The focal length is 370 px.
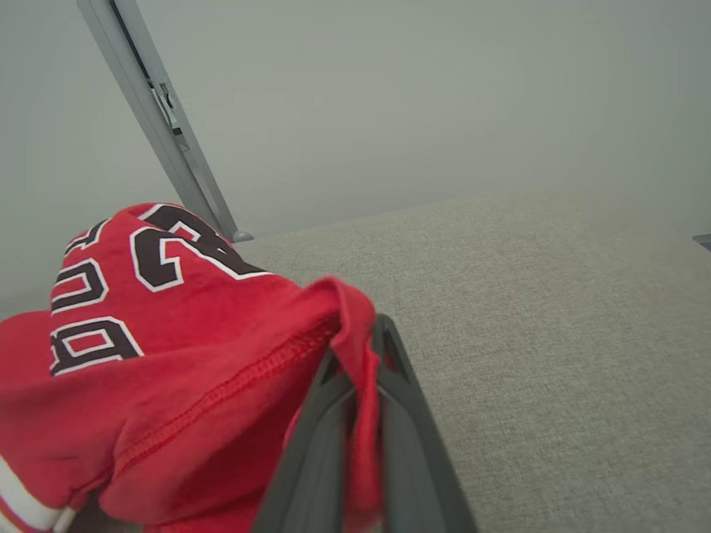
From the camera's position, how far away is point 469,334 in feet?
0.755

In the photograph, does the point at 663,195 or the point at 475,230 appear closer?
the point at 475,230

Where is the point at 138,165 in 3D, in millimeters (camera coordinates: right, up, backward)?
(-372, 173, -643)

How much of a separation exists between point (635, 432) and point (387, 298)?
163 millimetres

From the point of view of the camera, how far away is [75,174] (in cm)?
64.9

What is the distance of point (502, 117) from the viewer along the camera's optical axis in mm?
601

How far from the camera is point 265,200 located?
694mm

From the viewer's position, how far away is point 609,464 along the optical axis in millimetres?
155

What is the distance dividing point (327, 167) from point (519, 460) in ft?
1.877

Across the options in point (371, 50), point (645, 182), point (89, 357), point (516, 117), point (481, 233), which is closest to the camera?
point (89, 357)

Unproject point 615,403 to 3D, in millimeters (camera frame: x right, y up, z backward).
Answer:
(134, -70, -178)

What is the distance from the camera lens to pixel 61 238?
0.720 m

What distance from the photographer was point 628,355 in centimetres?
20.0

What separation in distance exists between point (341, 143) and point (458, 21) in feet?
0.783

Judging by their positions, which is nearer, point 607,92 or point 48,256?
point 607,92

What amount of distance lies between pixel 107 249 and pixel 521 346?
23.2cm

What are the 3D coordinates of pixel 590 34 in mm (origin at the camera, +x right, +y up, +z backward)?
(337, 333, -531)

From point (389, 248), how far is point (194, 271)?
0.655 ft

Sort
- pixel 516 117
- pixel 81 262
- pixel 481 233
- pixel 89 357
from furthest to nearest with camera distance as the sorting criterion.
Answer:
1. pixel 516 117
2. pixel 481 233
3. pixel 81 262
4. pixel 89 357

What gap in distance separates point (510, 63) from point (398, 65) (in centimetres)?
16.7

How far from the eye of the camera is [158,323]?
162 mm

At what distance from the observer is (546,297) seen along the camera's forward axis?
247 millimetres
